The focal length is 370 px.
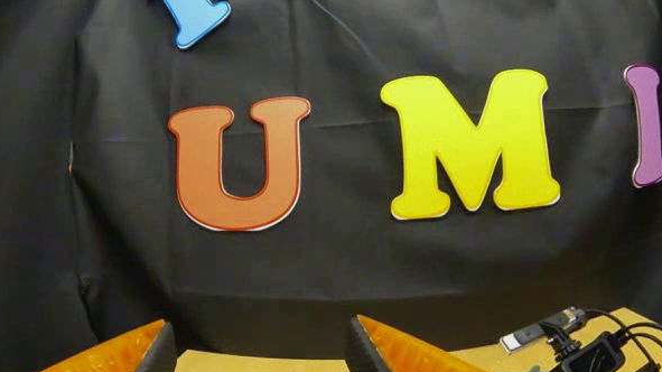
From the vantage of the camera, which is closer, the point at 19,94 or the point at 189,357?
the point at 19,94

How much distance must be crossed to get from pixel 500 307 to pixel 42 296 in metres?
0.933

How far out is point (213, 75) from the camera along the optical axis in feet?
2.368

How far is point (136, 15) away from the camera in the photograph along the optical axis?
735mm

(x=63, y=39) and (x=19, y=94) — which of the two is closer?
(x=19, y=94)

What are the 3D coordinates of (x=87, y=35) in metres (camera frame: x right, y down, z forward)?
(-0.592, -0.435, 0.669)

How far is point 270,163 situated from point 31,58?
0.611 meters

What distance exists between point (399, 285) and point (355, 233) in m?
0.143

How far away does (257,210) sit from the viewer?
0.689 metres

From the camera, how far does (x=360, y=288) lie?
665mm

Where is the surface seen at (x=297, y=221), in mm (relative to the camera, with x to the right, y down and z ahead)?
(-63, 77, 680)

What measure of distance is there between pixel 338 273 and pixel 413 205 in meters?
0.203

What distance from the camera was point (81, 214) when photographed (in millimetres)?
646

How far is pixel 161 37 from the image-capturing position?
0.735 m

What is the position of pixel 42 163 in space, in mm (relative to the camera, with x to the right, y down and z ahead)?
(-598, -51, 569)

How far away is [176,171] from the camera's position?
2.325ft

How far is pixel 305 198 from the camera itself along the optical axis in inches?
26.78

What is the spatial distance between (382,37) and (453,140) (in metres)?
0.279

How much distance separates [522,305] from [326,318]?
41.3 cm

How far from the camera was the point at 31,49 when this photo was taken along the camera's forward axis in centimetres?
52.9
